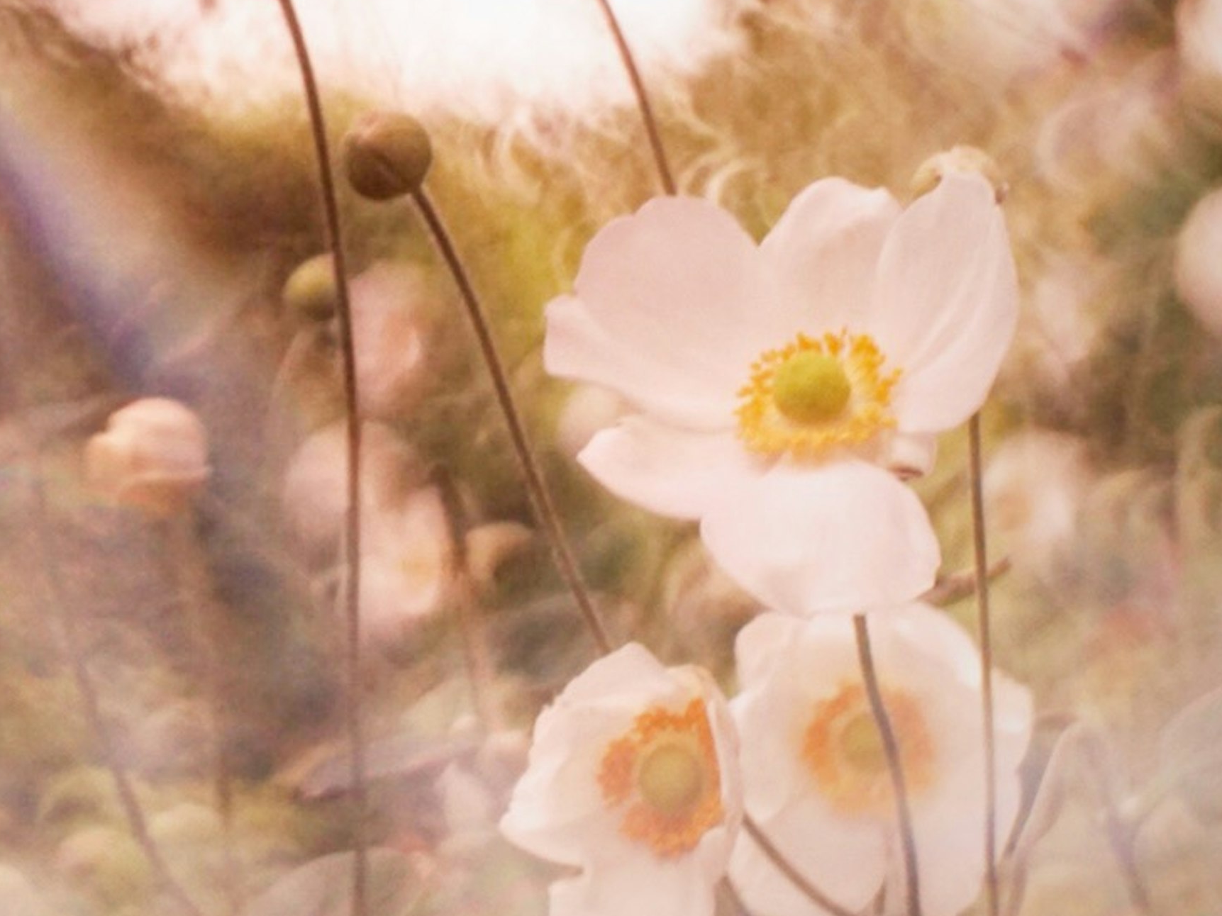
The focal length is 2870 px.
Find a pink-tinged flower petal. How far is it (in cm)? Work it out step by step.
Position in the image: (945, 302)
Opposite edges: (931, 429), (958, 174)
Span in pixels = √((958 − 931)² + (429 − 174)²) = 256 px
Physical span ≈ 3.0 cm
Distance from the camera = focal length × physical span / span in pixels = 2870 × 3.0 / 256 = 33.6 cm
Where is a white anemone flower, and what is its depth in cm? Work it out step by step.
Position in the image: (795, 375)
Opposite edges: (588, 462), (1018, 283)
Span in pixels = √((1018 − 588)² + (462 − 283)²) = 466 px
Physical span ≈ 5.5 cm
Distance from the camera = focal length × physical span / span in pixels = 2870 × 5.5 / 466 = 33.9 cm
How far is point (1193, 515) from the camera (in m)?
0.355
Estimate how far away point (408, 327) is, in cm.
35.8
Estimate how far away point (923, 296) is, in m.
0.335
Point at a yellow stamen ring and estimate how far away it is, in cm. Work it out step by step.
Position in the image: (817, 397)
Opposite edges: (737, 422), (896, 372)
Span in pixels = √((896 − 737)² + (422 − 372)²) = 167 px
Physical span ≈ 1.9 cm
Distance from the camera = focal length × physical span / span in pixels = 2870 × 1.9 / 167 = 32.7 cm
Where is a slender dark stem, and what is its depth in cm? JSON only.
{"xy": [348, 498], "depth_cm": 35.6}
